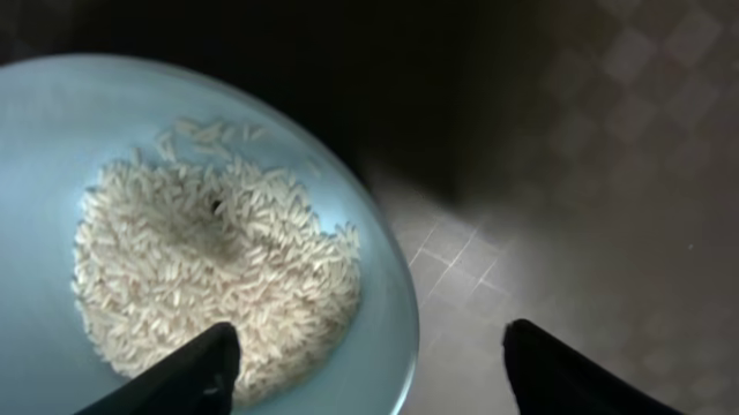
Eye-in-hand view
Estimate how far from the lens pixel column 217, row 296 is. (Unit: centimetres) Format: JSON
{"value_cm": 11.7}
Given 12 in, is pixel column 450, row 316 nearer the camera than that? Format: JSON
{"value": true}
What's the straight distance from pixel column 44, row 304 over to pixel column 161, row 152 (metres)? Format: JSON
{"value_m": 0.057}
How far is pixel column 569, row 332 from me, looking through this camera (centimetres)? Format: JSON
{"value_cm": 13.8}
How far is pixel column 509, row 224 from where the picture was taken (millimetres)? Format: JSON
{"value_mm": 123}
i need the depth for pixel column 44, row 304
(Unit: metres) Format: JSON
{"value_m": 0.109}
